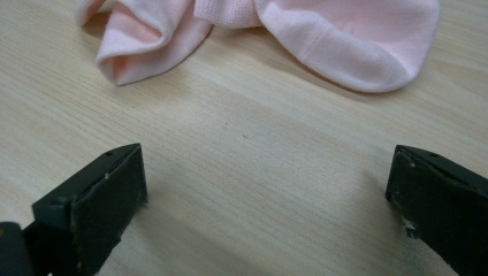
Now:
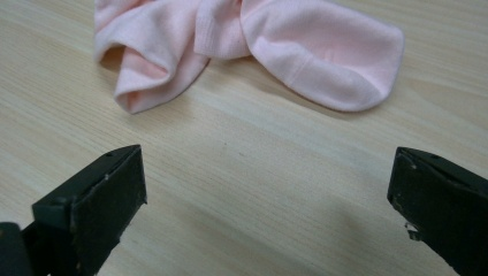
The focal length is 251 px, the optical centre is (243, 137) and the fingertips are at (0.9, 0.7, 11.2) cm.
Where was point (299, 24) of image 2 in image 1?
out of view
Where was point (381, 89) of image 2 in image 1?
[409, 68]
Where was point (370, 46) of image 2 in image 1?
[398, 18]
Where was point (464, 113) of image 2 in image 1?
out of view
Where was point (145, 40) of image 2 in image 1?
out of view
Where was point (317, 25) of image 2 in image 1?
out of view
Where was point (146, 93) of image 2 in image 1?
[136, 61]
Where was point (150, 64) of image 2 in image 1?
[141, 26]
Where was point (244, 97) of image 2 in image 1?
[250, 72]
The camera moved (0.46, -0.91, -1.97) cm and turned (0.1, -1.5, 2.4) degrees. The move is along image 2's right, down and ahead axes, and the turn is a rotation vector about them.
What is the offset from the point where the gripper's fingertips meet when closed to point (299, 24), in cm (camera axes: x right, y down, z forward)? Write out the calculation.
Match in image 1: out of view, so can't triangulate
Estimated depth ≈ 13.4 cm
Right of the camera = (x − centre x) × depth / focal length = (299 − 243) × 13.4 / 251 = 3.0 cm
Down from the camera = (y − centre y) × depth / focal length = (24 − 137) × 13.4 / 251 = -6.0 cm
From the fingertips = (right, down, depth) − fingertips = (3.0, -6.0, 13.4) − (0.9, 0.7, 11.2) = (2.1, -6.7, 2.2) cm
Between the fingers? no
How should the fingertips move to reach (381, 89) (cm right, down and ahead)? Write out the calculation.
Match in image 1: (409, 68)
Lens distortion: small
With the camera's turn undone = (409, 68) rotated by (-0.1, 1.5, -2.4) degrees = (415, 60)
Parallax in x = 415 − 381 = 34 px
Pixels from centre = 415 − 243 = 172 px
Depth = (focal length × move right − pixels from centre × move ahead) / parallax = (251 × 0.46 − 172 × (-1.97)) / 34 = (115.46 − (-338.84)) / 34 = 454.3 / 34 = 13.4 cm
Right of the camera = (x − centre x) × depth / focal length = (381 − 243) × 13.4 / 251 = 7.4 cm
Down from the camera = (y − centre y) × depth / focal length = (89 − 137) × 13.4 / 251 = -2.6 cm
From the fingertips = (right, down, depth) − fingertips = (7.4, -2.6, 13.4) − (0.9, 0.7, 11.2) = (6.5, -3.3, 2.2) cm
Between the fingers? no
